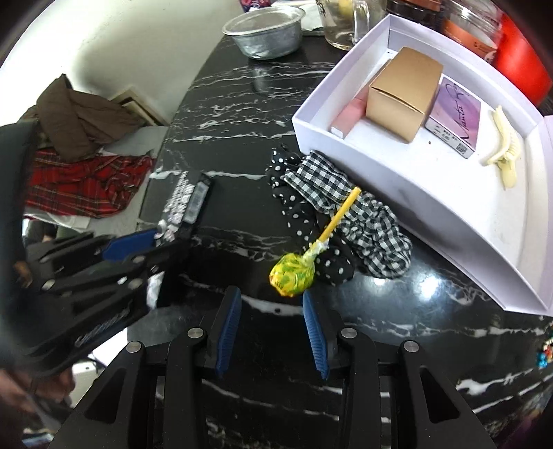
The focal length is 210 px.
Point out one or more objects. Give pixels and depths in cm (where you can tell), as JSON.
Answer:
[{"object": "lollipop", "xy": [294, 275], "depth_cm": 12.0}, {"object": "cream hair clip", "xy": [505, 152]}, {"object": "tan carton", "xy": [401, 93], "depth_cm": 10.3}, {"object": "purple flat box", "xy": [456, 117]}, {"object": "pink stick", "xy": [349, 117], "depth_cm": 14.0}, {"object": "white tray", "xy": [311, 114], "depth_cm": 11.2}]

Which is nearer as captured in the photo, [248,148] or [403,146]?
[403,146]

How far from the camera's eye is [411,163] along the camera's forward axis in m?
0.131

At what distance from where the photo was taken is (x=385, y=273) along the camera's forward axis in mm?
110

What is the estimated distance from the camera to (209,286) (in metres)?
0.157

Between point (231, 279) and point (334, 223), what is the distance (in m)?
0.088

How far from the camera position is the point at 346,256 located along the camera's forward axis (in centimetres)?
11.7

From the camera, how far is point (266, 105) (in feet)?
0.583

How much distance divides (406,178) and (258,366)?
15.3 centimetres

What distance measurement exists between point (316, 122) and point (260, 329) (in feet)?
0.482

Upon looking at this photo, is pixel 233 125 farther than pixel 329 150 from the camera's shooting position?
Yes

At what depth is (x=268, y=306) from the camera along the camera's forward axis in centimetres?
14.4

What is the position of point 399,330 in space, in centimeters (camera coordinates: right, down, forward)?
(8.8, 6.6, 11.7)

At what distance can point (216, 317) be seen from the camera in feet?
0.276

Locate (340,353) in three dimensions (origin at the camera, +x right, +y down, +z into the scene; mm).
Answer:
(25, 44, 68)

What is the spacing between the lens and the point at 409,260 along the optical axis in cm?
10.9

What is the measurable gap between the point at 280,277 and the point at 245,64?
25.3 cm
